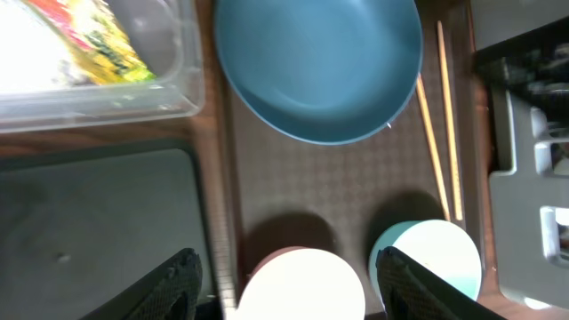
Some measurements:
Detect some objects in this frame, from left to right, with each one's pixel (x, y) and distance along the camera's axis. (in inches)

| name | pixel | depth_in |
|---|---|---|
| yellow snack packet | [92, 34] | 9.3 |
| clear plastic container | [164, 34] | 10.9 |
| blue bowl | [322, 72] | 12.4 |
| wooden chopstick | [420, 88] | 13.4 |
| wooden chopstick | [455, 178] | 13.7 |

